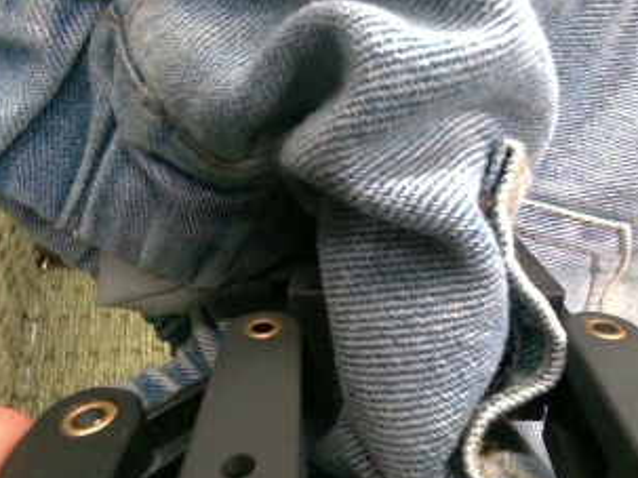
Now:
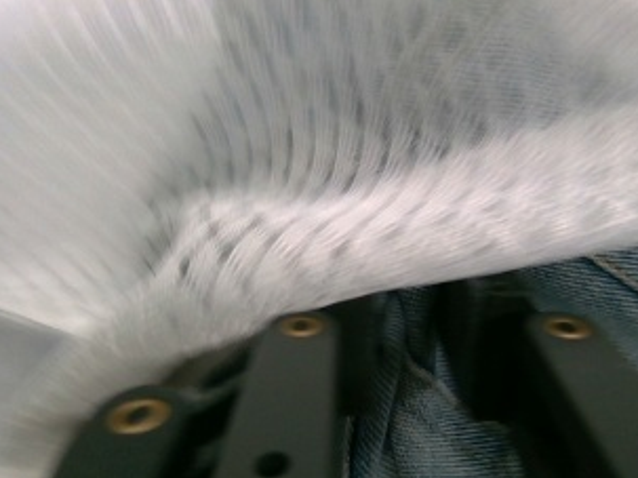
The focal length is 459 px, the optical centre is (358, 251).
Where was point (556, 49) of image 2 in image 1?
out of view
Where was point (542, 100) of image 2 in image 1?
out of view
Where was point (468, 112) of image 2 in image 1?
out of view
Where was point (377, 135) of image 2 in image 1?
out of view
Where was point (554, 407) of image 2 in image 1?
on the gripper
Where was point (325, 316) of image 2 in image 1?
on the gripper
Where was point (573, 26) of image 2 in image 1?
out of view
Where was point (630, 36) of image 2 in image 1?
out of view
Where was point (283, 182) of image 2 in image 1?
out of view
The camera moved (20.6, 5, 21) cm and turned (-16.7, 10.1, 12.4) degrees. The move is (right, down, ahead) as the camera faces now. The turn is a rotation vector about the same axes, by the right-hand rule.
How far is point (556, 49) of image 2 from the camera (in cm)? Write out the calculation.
Same point in image 1: out of view, so can't triangulate
Depth by eye ≈ 9.2 cm
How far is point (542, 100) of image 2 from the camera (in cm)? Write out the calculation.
Same point in image 1: out of view, so can't triangulate
Depth by eye ≈ 9.3 cm
